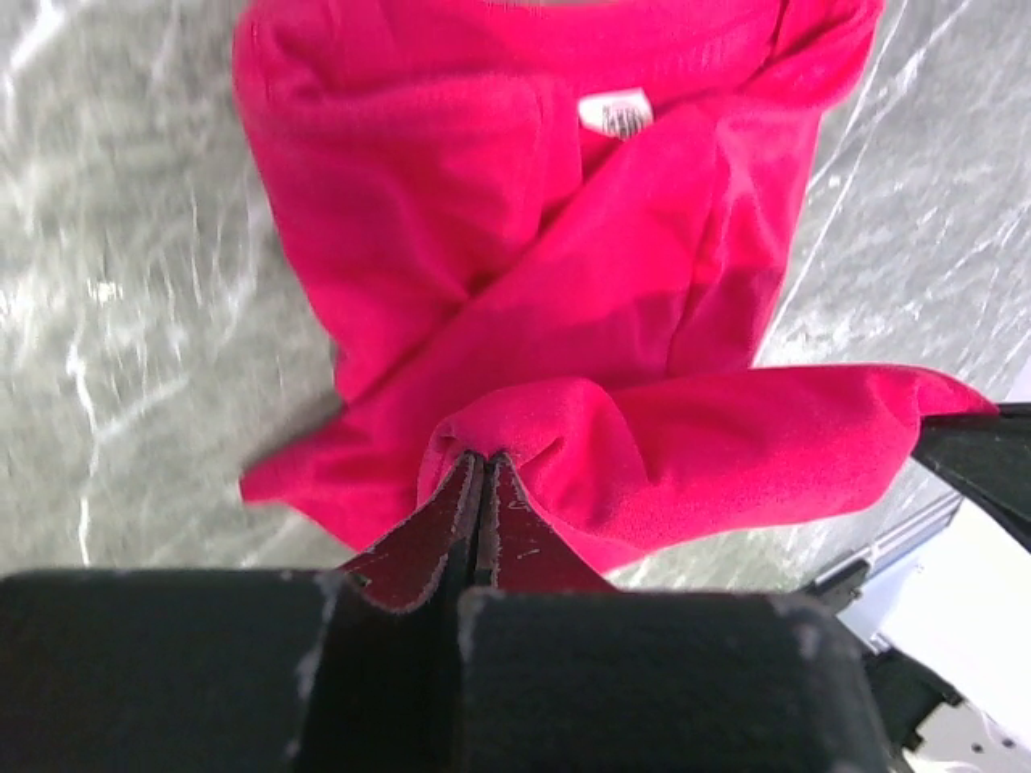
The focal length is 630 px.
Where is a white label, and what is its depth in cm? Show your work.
Pixel: (614, 113)
Opposite edges: (613, 93), (618, 138)
Apparent span = sqrt((618 - 613)^2 + (138 - 93)^2) = 45 px
Real span: about 1.4 cm
Distance from the camera = focal length * real span / apparent span = 630 * 1.4 / 45 = 19.6 cm
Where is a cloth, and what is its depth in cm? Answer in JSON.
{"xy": [542, 289], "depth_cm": 20.9}
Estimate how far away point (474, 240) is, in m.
0.18
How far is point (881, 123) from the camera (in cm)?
28.8
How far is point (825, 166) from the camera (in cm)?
28.3
